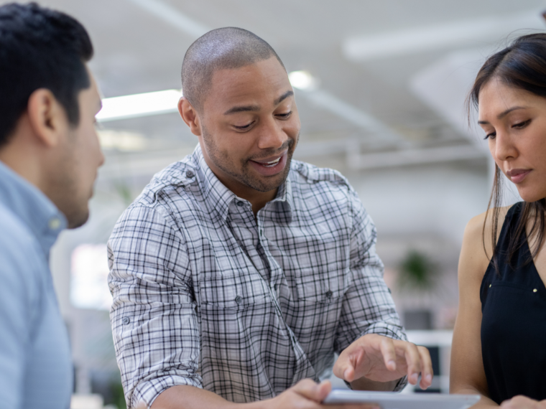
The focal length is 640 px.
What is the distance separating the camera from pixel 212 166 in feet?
5.86

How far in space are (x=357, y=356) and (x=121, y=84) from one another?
665 cm

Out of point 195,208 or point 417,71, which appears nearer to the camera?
point 195,208

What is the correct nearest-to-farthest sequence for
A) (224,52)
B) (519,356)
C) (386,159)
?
1. (519,356)
2. (224,52)
3. (386,159)

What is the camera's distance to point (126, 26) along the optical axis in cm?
578

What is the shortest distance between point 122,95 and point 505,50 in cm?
603

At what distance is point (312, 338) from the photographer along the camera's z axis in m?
1.75

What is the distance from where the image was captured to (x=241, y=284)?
162 cm

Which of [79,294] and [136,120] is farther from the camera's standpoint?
[79,294]

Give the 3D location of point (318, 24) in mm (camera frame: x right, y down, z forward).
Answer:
(419, -1655, 5883)

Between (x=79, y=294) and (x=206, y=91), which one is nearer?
(x=206, y=91)

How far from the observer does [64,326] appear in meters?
0.97

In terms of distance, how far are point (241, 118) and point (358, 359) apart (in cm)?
68

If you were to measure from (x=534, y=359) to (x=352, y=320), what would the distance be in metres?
0.51

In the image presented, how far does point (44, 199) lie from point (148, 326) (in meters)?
0.58

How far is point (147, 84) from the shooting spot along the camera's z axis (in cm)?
761

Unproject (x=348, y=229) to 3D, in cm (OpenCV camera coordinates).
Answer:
(22, 7, 183)

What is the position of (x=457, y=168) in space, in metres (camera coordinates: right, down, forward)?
(3.07, -0.60, 10.72)

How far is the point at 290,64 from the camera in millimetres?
6807

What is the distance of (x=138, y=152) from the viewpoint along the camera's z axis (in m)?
10.6

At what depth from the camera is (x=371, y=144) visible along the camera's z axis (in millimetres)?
10883

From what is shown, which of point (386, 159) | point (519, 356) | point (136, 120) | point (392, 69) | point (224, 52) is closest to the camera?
point (519, 356)

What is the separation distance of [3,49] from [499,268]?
48.1 inches
